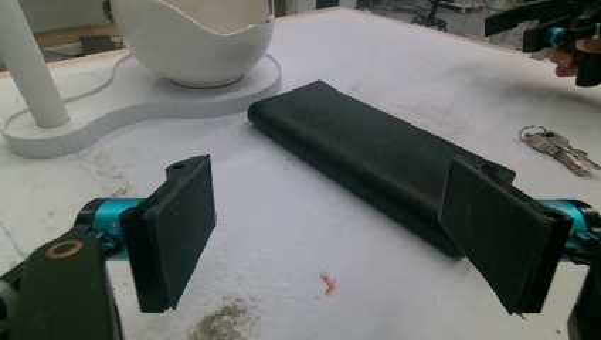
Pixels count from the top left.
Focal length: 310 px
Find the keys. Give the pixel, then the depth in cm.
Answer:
column 560, row 148, 27.3 cm
